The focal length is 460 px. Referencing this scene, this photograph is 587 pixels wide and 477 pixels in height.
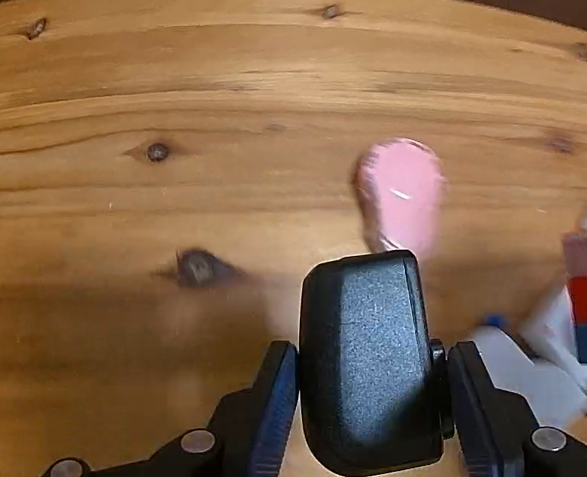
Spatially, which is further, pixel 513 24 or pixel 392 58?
pixel 513 24

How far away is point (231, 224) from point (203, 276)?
30 millimetres

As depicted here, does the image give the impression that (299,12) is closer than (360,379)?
No

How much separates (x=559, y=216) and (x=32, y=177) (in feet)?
1.06

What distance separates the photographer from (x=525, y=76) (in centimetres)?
28.3

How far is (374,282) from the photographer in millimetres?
111

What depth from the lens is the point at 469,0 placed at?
887mm

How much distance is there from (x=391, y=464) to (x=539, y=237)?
8.21 inches

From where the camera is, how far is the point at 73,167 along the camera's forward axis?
228 millimetres

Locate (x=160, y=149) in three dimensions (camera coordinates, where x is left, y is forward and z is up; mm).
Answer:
(73, 237, 48)

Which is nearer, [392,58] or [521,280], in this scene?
[521,280]

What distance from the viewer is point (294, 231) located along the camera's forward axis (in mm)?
236

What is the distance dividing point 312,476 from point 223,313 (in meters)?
0.09

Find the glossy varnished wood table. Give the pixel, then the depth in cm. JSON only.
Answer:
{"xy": [86, 157], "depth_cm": 23.0}

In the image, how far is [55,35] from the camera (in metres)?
0.24

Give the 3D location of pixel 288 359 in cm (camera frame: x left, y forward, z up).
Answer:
(0.2, 10.8, -2.9)

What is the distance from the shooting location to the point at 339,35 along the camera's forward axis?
26.8 cm

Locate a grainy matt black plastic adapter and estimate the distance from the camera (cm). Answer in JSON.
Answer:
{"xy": [366, 362], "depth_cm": 10.6}

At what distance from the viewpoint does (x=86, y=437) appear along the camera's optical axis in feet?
0.65
